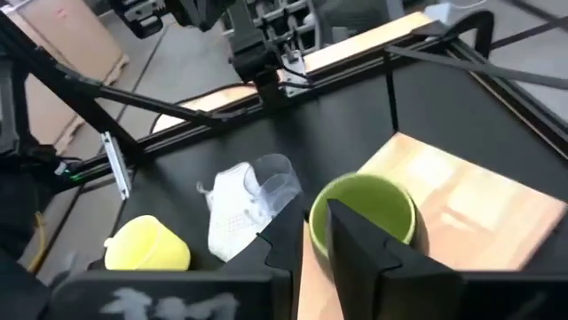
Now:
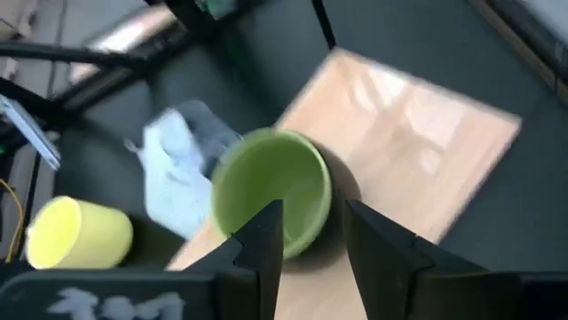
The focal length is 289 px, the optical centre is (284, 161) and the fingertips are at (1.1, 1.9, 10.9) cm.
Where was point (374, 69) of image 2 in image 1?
[432, 148]
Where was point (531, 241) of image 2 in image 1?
out of view
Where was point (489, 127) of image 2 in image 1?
[539, 204]
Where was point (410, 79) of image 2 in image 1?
[463, 160]
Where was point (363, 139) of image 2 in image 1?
[425, 200]
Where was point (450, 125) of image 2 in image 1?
[503, 197]
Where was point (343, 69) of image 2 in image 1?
[403, 145]
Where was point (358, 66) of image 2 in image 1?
[417, 143]
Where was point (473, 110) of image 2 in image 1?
[523, 189]
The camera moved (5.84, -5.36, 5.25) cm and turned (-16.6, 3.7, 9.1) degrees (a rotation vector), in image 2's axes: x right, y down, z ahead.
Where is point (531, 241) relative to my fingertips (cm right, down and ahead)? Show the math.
Match in image 1: out of view, so can't triangulate
Depth by eye: about 24.5 cm
Right of the camera: about 21.2 cm
Down from the camera: about 6.9 cm
Offset = (right, down, depth) - fingertips = (21.2, 6.9, 24.5) - (1.1, 1.9, 10.9) = (20.1, 5.0, 13.6) cm
Between the fingers? no
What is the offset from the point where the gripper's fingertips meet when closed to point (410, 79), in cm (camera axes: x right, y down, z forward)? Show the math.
Match in image 1: (463, 160)
Lens distortion: small
Corrected for the turn = (463, 160) rotated by (16.6, -3.7, -9.1) degrees = (438, 48)
Parallax in y = 48 - 79 = -31 px
Pixels from centre = 48 - 161 = -113 px
Depth = (focal length * move down - pixels from centre * move ahead) / parallax = (289 * (-5.36) - (-113) * 5.25) / (-31) = (-1549.04 - (-593.25)) / (-31) = -955.79 / (-31) = 30.8 cm
Right of the camera = (x - centre x) * depth / focal length = (410 - 284) * 30.8 / 289 = 13.4 cm
Down from the camera = (y - centre y) * depth / focal length = (79 - 161) * 30.8 / 289 = -8.7 cm
Offset = (right, down, depth) - fingertips = (13.4, -8.7, 30.8) - (1.1, 1.9, 10.9) = (12.3, -10.6, 19.9) cm
Between the fingers? no
